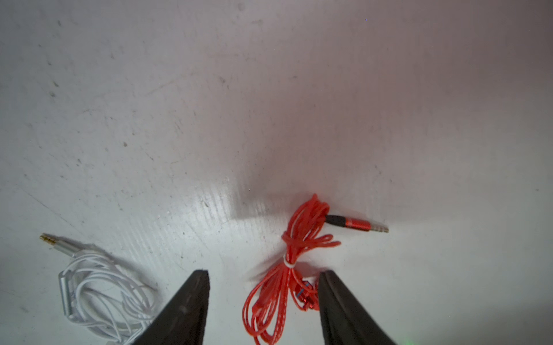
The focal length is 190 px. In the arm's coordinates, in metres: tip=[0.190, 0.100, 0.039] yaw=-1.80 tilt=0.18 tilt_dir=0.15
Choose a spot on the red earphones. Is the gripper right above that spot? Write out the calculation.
Red earphones: pixel (287, 268)
Going straight down, the gripper lands at: (272, 236)
Gap right in the picture ~ 0.011 m
Gap up in the picture ~ -0.016 m
Picture right, in the arm's axes = (cos(yaw), sin(yaw)) = (cos(-1.80), sin(-1.80)) = (-0.227, -0.974)
Picture up, in the arm's axes = (-sin(yaw), cos(yaw)) = (0.974, -0.227)
Move = gap right * picture right + gap up * picture up = 0.011 * (-0.227, -0.974) + (-0.016) * (0.974, -0.227) = (-0.018, -0.007) m
New position = tip + move = (0.190, 0.100) + (-0.018, -0.007) = (0.172, 0.093) m
Distance to move = sqrt((-0.018)**2 + (-0.007)**2) = 0.019 m
Lined up (within 0.02 m)? 0.019 < 0.02, so yes
